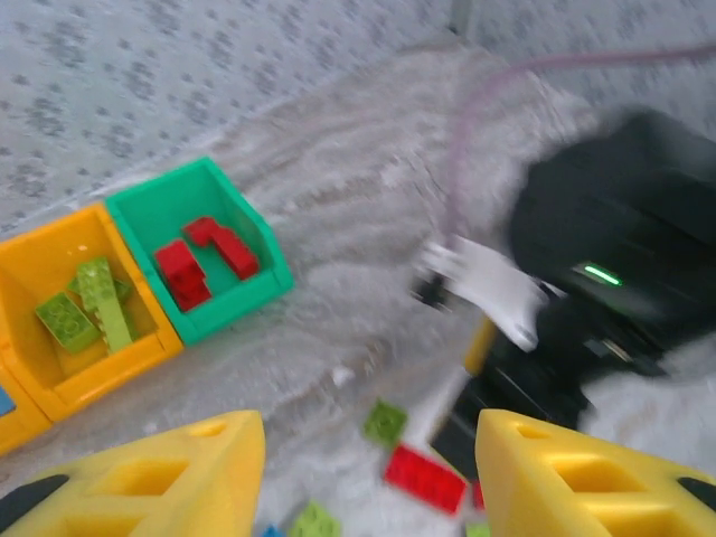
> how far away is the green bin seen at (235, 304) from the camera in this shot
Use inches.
I'd estimate 16.9 inches.
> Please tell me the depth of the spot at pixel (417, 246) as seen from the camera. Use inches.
It's about 20.5 inches away.
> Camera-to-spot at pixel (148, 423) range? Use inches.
The spot at pixel (148, 423) sits about 15.7 inches away.
